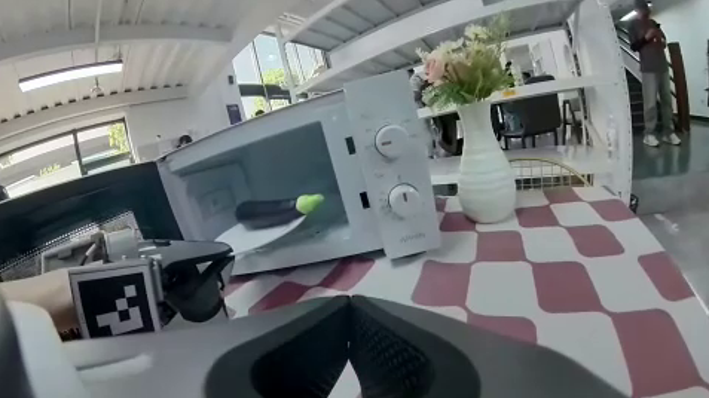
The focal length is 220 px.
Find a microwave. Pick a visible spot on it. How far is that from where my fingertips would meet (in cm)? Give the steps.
Where the fingertips would meet: at (340, 297), depth ≈ 10.7 cm
Microwave: at (353, 147), depth ≈ 29.7 cm
Forward = object depth - fingertip depth = 29.7 - 10.7 = 19.0 cm
Right of the fingertips ≈ 0.5 cm
Down from the fingertips ≈ -11.2 cm
Straight-line distance = √(forward² + right² + down²) = √(19.0² + 0.5² + (-11.2)²) = 22.1 cm
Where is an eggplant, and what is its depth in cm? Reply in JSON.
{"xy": [263, 213], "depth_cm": 31.1}
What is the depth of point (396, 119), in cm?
25.5
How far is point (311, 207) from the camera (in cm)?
28.8
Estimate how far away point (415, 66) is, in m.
1.57
